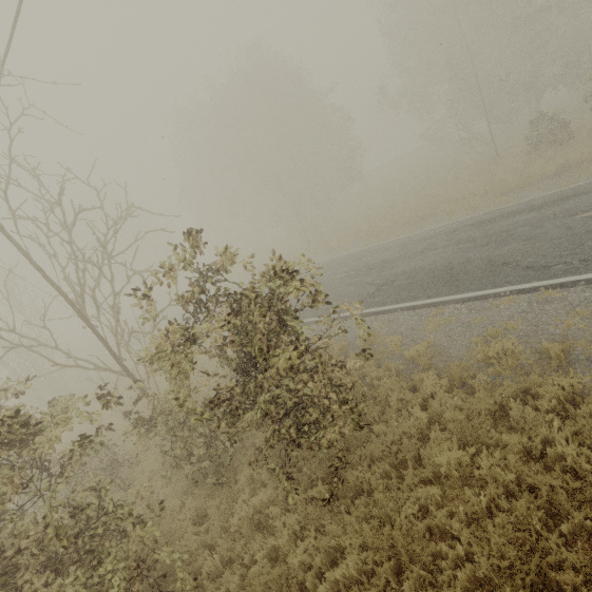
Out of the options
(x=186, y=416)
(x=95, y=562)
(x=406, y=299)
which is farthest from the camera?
(x=406, y=299)

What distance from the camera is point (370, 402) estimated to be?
25.5 feet

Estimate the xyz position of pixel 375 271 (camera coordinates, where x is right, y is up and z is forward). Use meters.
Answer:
(3.59, 1.10, 15.09)

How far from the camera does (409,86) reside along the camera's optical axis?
3318 cm

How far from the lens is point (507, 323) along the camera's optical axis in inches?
330

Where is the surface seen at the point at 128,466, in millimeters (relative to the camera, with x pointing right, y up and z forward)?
(-5488, -5611, 11356)

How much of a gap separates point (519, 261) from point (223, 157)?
109 ft

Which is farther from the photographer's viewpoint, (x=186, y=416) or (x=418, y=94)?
(x=418, y=94)

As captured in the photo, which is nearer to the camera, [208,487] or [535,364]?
[535,364]

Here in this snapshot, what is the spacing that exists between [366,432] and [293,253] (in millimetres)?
20268

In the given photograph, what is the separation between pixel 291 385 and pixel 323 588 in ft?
10.3

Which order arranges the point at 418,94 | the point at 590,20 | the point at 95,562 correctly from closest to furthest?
the point at 95,562 < the point at 590,20 < the point at 418,94

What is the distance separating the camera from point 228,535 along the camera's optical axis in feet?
24.2

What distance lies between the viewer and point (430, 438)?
22.6 feet

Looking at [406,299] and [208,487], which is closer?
[208,487]

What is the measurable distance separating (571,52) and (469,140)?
12259 millimetres

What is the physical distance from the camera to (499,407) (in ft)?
21.8

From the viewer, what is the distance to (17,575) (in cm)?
516

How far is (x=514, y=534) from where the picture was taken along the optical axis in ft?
15.1

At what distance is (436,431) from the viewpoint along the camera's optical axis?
652 cm

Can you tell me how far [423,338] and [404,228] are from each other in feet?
37.8

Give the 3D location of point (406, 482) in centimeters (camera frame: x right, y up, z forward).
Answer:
(198, -332, 593)
